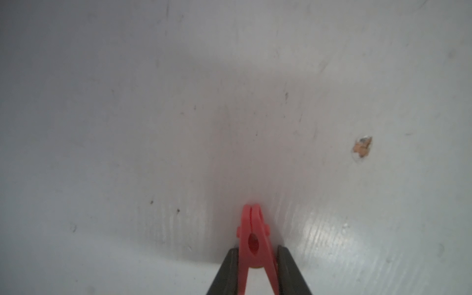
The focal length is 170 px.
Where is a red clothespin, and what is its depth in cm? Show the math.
Position in the image: (256, 251)
Endpoints: (238, 250), (273, 249)
Size in the image = √((273 - 238)² + (250 - 249)²) = 35 px
Actual size ≈ 1.6 cm
Depth = focal length × actual size / size in the image = 170 × 1.6 / 35 = 7.8 cm
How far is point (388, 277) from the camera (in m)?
0.094
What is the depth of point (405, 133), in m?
0.077
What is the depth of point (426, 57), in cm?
7.1
